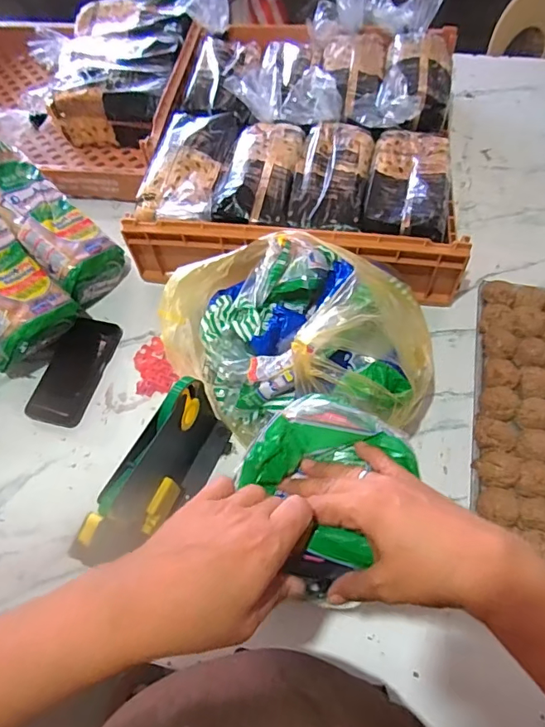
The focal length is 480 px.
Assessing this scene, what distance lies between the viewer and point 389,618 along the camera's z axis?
1.722ft

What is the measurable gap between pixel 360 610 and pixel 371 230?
466mm

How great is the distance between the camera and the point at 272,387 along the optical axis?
0.56m

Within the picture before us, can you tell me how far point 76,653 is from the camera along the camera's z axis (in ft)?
0.80

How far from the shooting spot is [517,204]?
81.5cm

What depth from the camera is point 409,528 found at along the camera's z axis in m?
0.29

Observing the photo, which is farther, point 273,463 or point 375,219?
point 375,219

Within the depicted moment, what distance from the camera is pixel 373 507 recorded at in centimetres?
30.4

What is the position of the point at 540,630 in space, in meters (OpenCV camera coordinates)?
(0.144, 0.143, 0.258)

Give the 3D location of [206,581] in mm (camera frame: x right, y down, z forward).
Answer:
(-37, 123, 271)

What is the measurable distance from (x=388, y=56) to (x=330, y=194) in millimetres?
380

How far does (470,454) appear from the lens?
0.60 meters

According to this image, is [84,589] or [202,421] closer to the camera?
[84,589]

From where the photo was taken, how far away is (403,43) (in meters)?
0.86

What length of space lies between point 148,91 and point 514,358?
76.7cm

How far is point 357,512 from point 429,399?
37.9 centimetres

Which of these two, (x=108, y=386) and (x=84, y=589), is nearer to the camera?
(x=84, y=589)

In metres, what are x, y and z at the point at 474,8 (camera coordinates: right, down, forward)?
(0.659, -1.160, 1.577)

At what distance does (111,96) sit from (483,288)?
0.73 metres

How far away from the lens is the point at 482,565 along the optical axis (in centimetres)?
27.2

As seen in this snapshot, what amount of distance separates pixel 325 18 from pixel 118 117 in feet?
1.39

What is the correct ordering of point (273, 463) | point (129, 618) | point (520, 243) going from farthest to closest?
point (520, 243)
point (273, 463)
point (129, 618)

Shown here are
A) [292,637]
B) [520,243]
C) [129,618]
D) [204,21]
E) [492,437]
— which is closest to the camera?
[129,618]
